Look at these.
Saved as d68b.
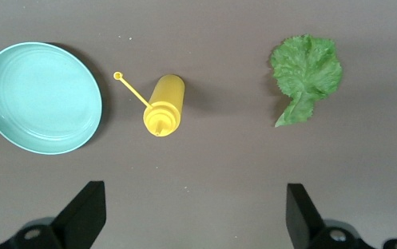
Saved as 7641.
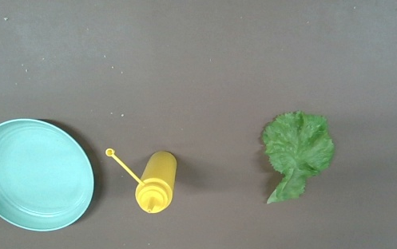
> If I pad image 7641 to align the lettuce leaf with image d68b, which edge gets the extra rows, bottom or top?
bottom
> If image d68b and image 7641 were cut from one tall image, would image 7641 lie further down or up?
up
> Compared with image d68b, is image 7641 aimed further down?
no
